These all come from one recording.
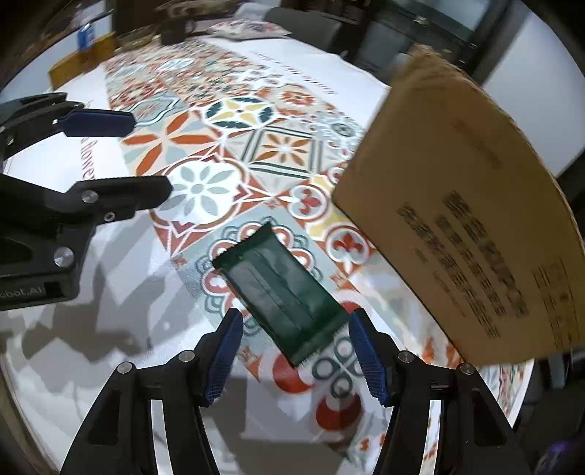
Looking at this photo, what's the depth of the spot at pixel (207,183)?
~7 inches
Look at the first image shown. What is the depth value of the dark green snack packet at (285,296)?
~6 inches
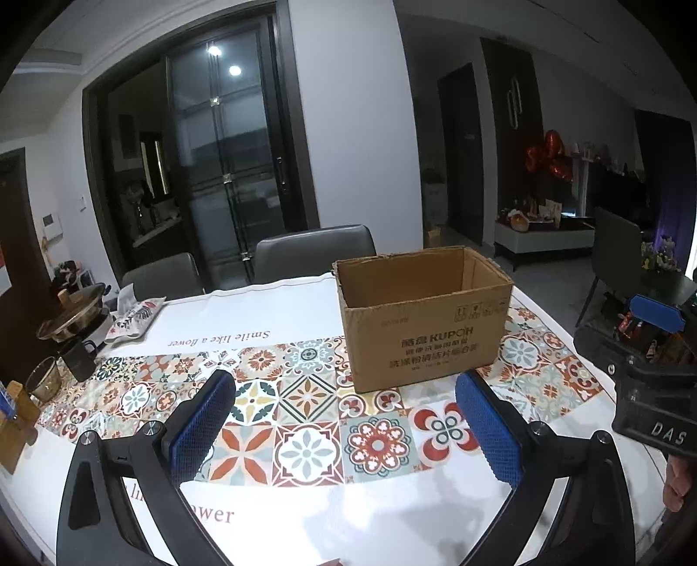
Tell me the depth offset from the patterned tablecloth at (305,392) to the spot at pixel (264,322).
~8 inches
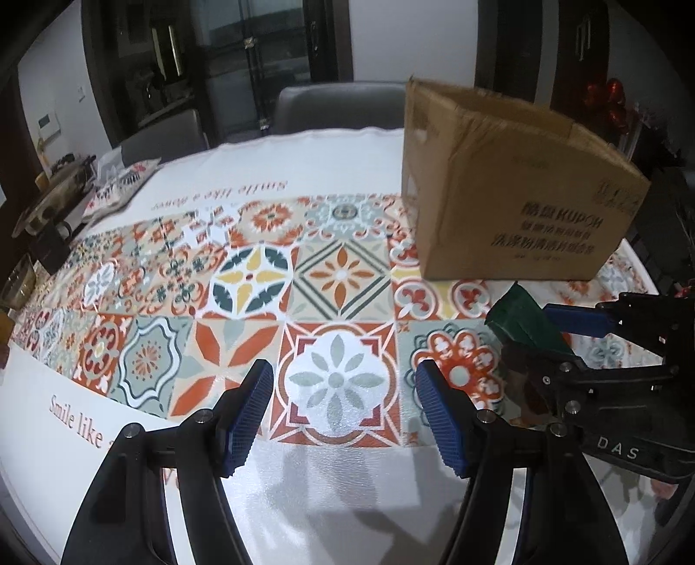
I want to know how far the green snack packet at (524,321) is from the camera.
~5 inches
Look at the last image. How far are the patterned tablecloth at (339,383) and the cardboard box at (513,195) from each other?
~7 inches
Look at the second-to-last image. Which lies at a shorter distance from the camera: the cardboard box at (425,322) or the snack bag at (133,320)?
the cardboard box
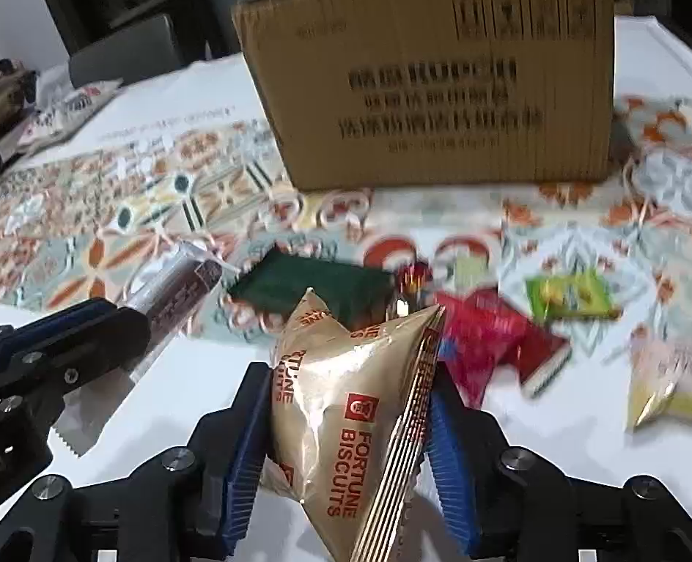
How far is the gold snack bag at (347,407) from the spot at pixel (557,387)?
~5 inches
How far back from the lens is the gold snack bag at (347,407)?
~4 inches
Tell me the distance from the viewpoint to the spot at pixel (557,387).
~8 inches
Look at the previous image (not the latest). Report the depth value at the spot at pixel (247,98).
~43 inches
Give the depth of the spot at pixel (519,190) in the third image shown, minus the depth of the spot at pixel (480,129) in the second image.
-78 inches
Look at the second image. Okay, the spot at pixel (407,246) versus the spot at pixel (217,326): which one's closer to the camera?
the spot at pixel (217,326)
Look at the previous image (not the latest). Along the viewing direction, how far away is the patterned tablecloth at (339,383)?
~7 inches
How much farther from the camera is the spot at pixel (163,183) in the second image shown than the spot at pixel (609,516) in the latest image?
112 inches
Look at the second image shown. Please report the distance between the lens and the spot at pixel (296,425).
~13 inches
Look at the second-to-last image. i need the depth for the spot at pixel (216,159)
~19 inches
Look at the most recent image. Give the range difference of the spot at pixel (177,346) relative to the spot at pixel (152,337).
~4 inches
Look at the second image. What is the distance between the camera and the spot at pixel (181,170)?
~51 inches
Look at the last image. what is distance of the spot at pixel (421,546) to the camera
~6 inches
